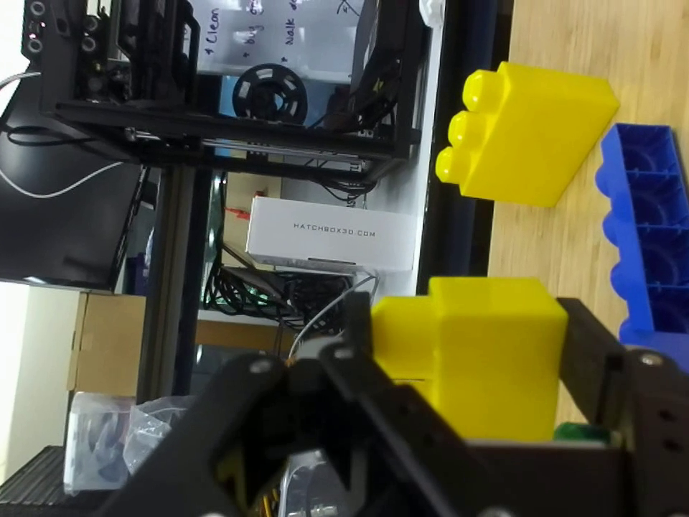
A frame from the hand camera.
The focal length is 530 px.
Let me know the depth of the yellow block near (x=498, y=373). [cm] Answer in JSON.
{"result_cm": 15.6}
Roughly how much farther back than the spot at pixel (x=501, y=242) is the spot at pixel (x=102, y=409)? [cm] Answer in JSON.
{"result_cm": 73.0}
What is the direct line distance between the spot at pixel (x=601, y=90) and the yellow block near (x=498, y=373)? [cm] Answer in JSON.
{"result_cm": 28.0}
How far is the spot at pixel (x=3, y=251) away from the spot at pixel (x=501, y=242)? [cm] Answer in JSON.
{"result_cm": 113.6}
